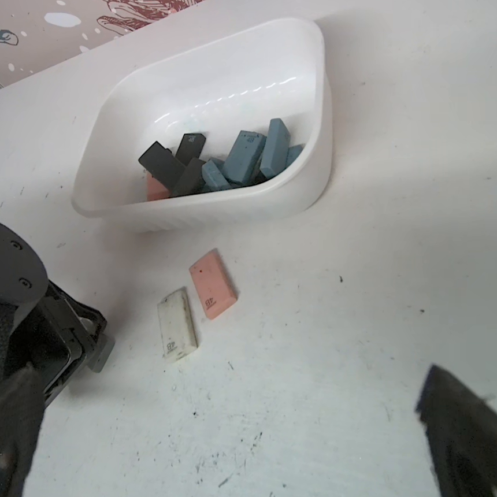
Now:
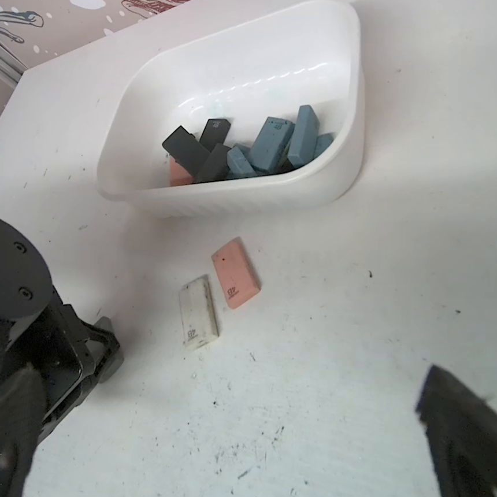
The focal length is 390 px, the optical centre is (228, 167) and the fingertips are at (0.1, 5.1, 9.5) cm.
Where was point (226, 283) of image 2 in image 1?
[204, 294]
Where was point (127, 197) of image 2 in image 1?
[105, 214]
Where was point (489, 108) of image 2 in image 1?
[446, 117]
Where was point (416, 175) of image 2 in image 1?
[382, 182]
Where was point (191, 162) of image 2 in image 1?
[167, 176]
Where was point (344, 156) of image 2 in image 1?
[312, 166]
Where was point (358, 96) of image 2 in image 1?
[323, 108]
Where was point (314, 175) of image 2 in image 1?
[285, 185]
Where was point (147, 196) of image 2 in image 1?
[125, 212]
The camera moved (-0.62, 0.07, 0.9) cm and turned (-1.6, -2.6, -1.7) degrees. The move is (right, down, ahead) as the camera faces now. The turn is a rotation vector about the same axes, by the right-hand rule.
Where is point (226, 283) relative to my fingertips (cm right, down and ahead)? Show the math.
Match in image 1: (204, 294)
Lens distortion: small
With the camera's turn undone = (204, 294) rotated by (1.6, 2.6, 1.7) degrees = (218, 281)
Shift in x = 218 - 226 = -8 px, too small to triangulate
Depth ≈ 29.9 cm
Right of the camera ≈ -0.1 cm
Down from the camera ≈ 8.3 cm
From the fingertips = (right, down, depth) - fingertips = (-0.1, 8.3, 29.9) - (0.1, 5.1, 9.5) = (-0.2, 3.2, 20.4) cm
Would the fingertips close on that exact spot? no
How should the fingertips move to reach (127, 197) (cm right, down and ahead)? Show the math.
Match in image 1: (105, 214)
Lens distortion: small
With the camera's turn undone = (105, 214) rotated by (1.6, 2.6, 1.7) degrees = (123, 199)
Shift in x = 123 - 127 = -4 px, too small to triangulate
Depth ≈ 32.2 cm
Right of the camera ≈ -8.4 cm
Down from the camera ≈ 2.3 cm
From the fingertips = (right, down, depth) - fingertips = (-8.4, 2.3, 32.2) - (0.1, 5.1, 9.5) = (-8.5, -2.8, 22.7) cm
Would the fingertips close on that exact spot? no
